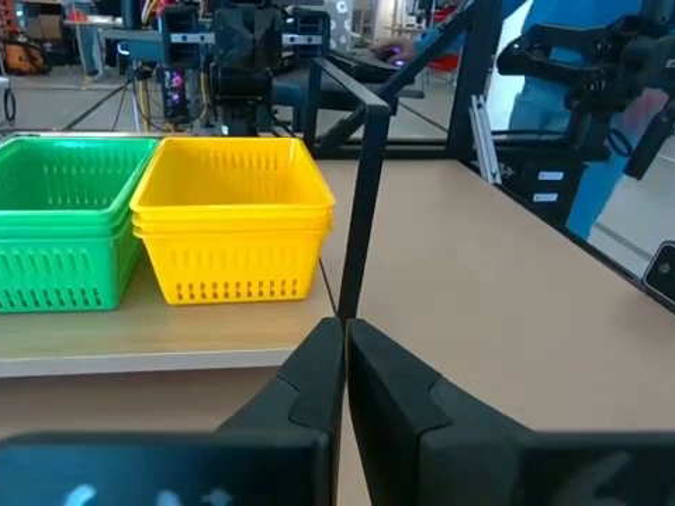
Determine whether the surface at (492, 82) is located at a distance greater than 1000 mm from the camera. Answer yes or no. no
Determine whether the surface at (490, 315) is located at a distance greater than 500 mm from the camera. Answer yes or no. no
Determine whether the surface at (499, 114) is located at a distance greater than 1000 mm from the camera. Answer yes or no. no
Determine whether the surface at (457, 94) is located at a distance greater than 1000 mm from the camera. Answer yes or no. no
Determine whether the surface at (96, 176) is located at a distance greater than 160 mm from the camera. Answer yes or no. yes
